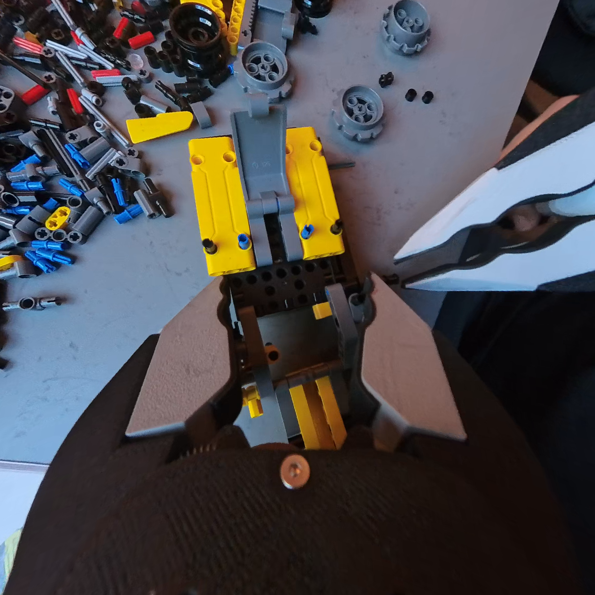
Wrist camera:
[request] What's the depth of the point at (x=185, y=289) in this frame (mm)?
[reply] 151 millimetres.
[request] Between the point at (x=185, y=289) and the point at (x=552, y=320), how far is it (mm)?
[reply] 297 millimetres.
[request] What depth would a depth sensor at the camera report for the point at (x=127, y=293) (mm)?
[reply] 145 millimetres.
[request] Less than 100 millimetres from the camera: is that where the point at (x=524, y=400) is? True or false?
[reply] False.
[request] What's the distance from my viewpoint to the point at (x=261, y=326) (mm)?
[reply] 153 millimetres.
[request] How far does the point at (x=124, y=576) lie from the point of view of this shot (mm)?
[reply] 38 millimetres.
[request] Camera-to-point at (x=51, y=113) range (mm)?
[reply] 147 millimetres.
[request] Checking: how far is the point at (x=552, y=320) from my camera right now (mm)?
[reply] 217 millimetres.
